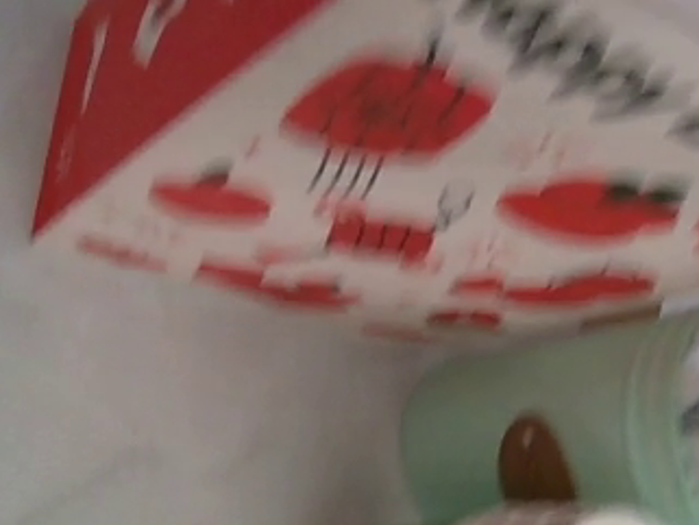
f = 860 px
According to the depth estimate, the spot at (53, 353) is 33.8 centimeters from the camera.
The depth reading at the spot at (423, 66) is 18.8 centimeters.
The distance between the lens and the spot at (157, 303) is 36.9 centimeters.
